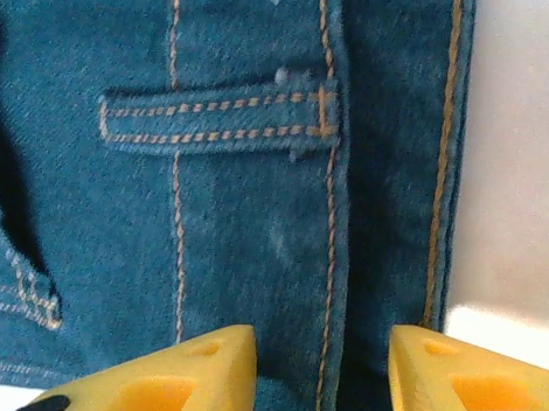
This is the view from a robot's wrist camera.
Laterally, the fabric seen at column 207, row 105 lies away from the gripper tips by 1 in left.
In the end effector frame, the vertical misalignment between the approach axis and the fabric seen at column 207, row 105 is 2 in up.
